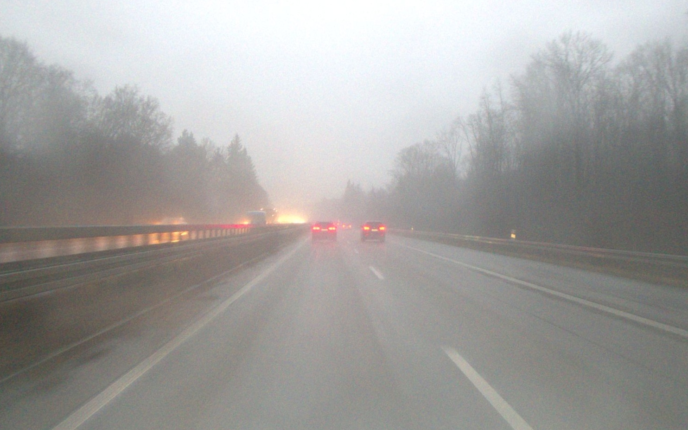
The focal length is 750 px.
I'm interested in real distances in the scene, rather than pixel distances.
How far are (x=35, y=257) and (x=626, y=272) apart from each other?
19495mm

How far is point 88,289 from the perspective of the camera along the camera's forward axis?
43.1ft

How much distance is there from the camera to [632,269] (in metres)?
24.5

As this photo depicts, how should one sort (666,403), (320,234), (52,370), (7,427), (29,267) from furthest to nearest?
(320,234), (29,267), (52,370), (666,403), (7,427)

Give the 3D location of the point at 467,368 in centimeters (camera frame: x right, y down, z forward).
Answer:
(133, 158, 806)

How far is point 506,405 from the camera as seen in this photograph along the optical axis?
638 cm

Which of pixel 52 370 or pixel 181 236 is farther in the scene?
pixel 181 236

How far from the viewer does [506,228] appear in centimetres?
4044

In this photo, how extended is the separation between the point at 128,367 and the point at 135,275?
7.77m

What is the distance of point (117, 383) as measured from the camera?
23.1ft

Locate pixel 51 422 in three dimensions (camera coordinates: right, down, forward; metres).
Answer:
(-2.17, 1.47, 5.58)

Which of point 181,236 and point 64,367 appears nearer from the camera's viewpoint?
point 64,367

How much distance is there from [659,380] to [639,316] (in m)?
6.00

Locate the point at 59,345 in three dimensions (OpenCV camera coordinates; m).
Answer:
(-3.07, 1.34, 8.09)

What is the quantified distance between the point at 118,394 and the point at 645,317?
919 cm

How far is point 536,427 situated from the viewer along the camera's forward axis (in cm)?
572

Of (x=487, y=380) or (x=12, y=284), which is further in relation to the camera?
(x=12, y=284)

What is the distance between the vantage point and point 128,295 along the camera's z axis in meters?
12.7

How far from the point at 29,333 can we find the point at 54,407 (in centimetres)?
320

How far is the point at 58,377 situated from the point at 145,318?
4.02 metres

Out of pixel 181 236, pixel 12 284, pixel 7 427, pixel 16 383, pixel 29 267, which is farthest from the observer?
pixel 181 236

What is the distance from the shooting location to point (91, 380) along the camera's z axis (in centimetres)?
723

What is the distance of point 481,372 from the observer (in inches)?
306
